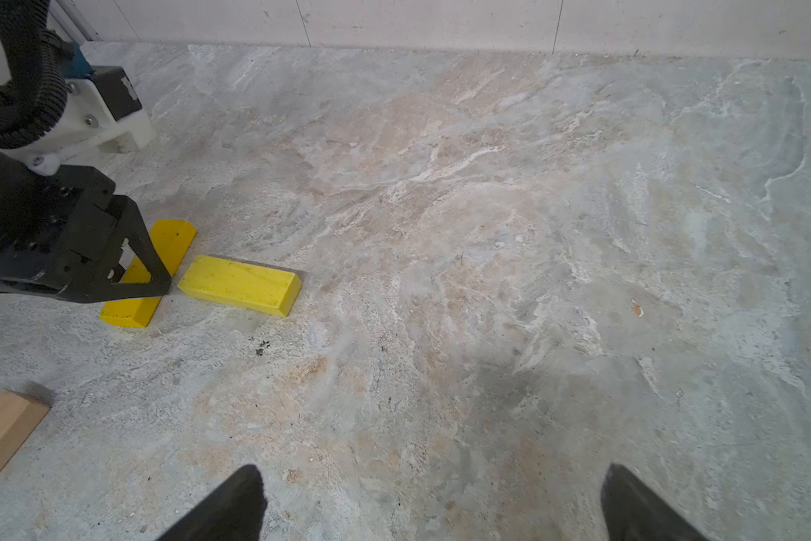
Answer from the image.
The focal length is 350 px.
1. Which direction and how far sideways to align the fingertips with the yellow block @ column 225, row 281?
A. right 15.5 centimetres
B. left 15.5 centimetres
B.
2. From the camera, how far is the yellow block @ column 225, row 281?
A. 2.6 centimetres
B. 12.2 centimetres
C. 5.6 centimetres
D. 26.7 centimetres
D.
